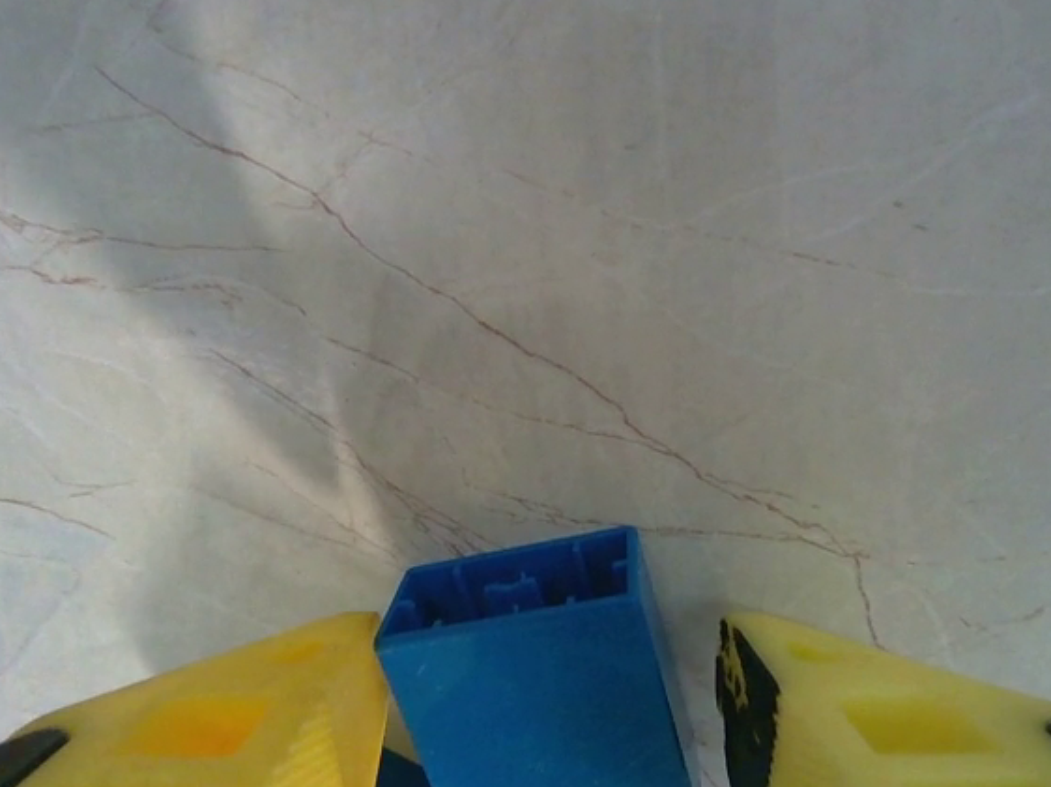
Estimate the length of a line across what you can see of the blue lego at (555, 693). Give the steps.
Actual span ~ 3.0 cm
Opposite edges: (407, 723), (660, 672)
Span in pixels = sqrt((660 - 407)**2 + (723 - 672)**2) = 258 px
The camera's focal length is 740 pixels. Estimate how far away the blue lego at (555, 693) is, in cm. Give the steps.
Depth = focal length * actual span / span in pixels = 740 * 3.0 / 258 = 8.6 cm
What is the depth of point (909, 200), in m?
0.08
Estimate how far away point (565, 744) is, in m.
0.09
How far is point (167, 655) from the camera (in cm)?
10.8
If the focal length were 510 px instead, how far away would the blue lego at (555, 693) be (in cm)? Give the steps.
Depth = focal length * actual span / span in pixels = 510 * 3.0 / 258 = 5.9 cm
